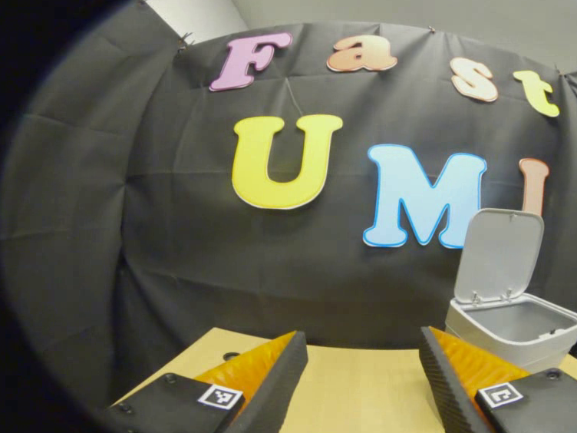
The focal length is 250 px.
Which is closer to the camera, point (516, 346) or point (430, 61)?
point (516, 346)

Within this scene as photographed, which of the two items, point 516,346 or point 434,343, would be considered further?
point 516,346

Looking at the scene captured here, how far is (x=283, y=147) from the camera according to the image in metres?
0.682

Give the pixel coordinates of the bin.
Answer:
(516,329)

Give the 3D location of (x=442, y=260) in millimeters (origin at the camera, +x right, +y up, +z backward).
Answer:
(416, -138, -567)

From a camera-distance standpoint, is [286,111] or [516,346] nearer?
[516,346]

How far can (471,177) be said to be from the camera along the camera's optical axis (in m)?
0.521

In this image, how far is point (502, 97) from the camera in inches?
18.38

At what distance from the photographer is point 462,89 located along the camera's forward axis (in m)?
0.526

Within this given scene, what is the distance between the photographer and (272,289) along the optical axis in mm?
689

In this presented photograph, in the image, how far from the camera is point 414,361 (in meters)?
0.520

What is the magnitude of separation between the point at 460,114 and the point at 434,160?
7.98 inches

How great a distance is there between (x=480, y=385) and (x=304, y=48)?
94.7 centimetres

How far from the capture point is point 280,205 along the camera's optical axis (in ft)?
2.198

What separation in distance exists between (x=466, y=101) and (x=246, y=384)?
2.773ft

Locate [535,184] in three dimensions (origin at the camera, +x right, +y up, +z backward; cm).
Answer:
(67.4, 12.2, -42.0)

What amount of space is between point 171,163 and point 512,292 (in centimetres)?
102.0

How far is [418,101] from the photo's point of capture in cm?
57.4

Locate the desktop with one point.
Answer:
(361, 414)

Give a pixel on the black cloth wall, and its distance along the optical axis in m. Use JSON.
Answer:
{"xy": [177, 252], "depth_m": 0.746}
